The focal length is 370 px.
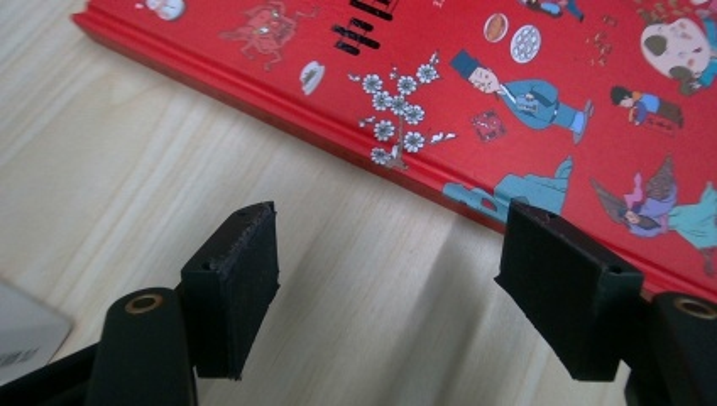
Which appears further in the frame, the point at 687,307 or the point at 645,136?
the point at 645,136

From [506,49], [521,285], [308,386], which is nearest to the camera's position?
[521,285]

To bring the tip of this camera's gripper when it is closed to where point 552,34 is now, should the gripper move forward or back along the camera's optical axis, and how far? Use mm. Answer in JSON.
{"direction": "forward", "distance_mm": 19}

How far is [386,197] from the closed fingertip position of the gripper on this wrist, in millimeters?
14

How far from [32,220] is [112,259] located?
0.030 m

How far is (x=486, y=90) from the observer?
0.411ft

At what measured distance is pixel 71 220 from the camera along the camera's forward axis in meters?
0.118

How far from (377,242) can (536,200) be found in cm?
5.2

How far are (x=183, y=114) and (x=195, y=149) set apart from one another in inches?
0.58

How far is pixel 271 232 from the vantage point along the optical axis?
0.088 m

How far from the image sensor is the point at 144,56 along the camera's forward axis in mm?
127

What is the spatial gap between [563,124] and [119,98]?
0.510 feet

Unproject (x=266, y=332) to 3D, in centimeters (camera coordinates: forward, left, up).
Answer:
(11.1, 2.8, -3.9)

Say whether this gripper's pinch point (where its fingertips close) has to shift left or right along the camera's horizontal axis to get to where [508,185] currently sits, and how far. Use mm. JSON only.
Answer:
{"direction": "right", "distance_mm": 38}

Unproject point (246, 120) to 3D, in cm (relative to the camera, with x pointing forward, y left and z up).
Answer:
(13.0, 4.0, 2.9)

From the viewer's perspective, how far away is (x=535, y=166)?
119 mm

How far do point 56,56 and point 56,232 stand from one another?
6.7cm

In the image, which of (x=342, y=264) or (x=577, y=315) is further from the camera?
(x=342, y=264)

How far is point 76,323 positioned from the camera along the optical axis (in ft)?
0.359

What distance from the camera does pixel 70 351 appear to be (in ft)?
0.352

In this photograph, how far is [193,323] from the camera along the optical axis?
0.066 metres

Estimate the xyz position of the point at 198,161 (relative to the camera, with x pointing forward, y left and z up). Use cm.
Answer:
(12.5, 5.5, 1.4)

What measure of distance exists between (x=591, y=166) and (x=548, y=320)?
65mm

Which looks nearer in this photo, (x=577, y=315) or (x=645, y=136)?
(x=577, y=315)

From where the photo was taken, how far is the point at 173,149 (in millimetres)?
126

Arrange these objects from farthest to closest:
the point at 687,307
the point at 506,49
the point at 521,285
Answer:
the point at 506,49
the point at 521,285
the point at 687,307

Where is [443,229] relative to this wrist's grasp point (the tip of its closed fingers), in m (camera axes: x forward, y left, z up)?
(0.009, -0.019, -0.001)
